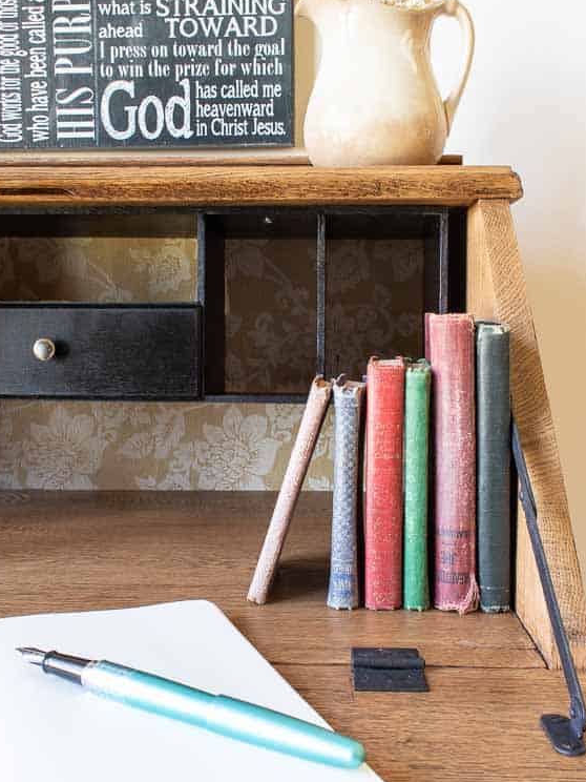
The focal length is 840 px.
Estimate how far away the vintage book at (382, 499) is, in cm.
75.8
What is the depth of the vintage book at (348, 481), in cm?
76.6
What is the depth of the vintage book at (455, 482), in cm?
75.0
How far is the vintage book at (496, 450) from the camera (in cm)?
74.8
